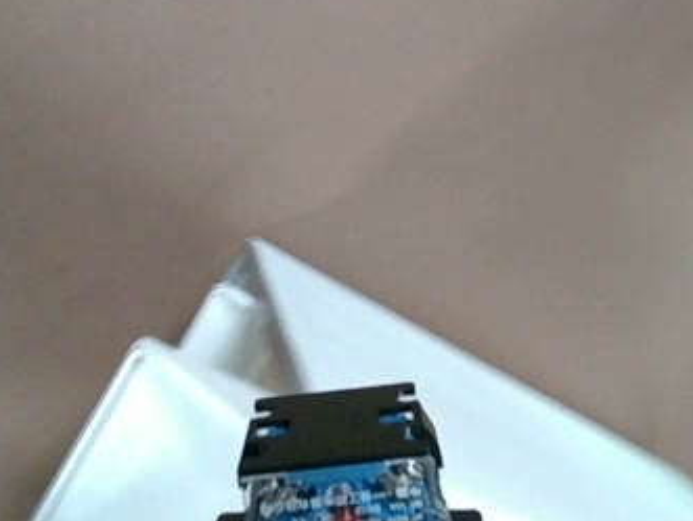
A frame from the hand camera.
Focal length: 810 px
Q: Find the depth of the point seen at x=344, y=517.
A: 13.7 cm.
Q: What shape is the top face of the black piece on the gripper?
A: It's roughly rectangular, with small notches in its sides.
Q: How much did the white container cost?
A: I can't tell what it cost from the photo.
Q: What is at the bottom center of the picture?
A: It looks like part of the gripper, with a black cap over a clear section with blue inside.
